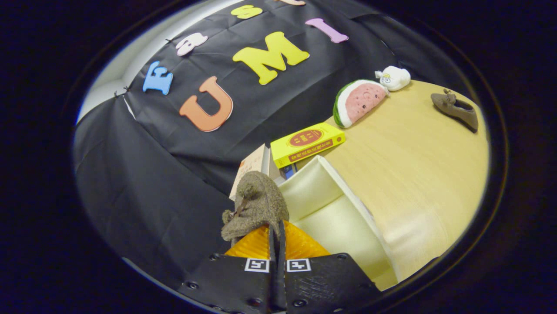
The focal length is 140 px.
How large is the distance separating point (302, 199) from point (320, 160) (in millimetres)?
108

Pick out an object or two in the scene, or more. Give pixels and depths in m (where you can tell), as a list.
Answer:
- small white plush (394, 77)
- brown suede shoe (256, 203)
- open white storage box (348, 218): 0.243 m
- watermelon-slice plush (359, 101): 0.441 m
- pale carton (254, 168)
- wooden table (417, 165)

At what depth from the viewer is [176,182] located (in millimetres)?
677

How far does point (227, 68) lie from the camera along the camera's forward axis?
58.7 centimetres

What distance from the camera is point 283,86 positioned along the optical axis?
26.69 inches

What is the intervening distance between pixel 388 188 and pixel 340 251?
0.186 metres

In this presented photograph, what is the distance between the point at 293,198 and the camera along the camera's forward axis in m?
0.274

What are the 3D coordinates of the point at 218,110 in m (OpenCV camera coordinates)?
(-0.374, -0.327, 0.713)

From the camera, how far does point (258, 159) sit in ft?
1.899

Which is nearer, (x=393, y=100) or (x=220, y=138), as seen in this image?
(x=393, y=100)

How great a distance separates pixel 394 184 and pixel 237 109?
0.805m

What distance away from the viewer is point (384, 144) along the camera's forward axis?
33.8cm

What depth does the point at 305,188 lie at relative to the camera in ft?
0.860

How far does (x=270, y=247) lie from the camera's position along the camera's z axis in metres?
0.087

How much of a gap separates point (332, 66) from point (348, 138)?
0.559 meters

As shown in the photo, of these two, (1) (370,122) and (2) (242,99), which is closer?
(1) (370,122)

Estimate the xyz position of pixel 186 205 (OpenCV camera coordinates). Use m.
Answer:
(-0.585, 0.324, 0.652)

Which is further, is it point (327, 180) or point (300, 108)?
point (300, 108)
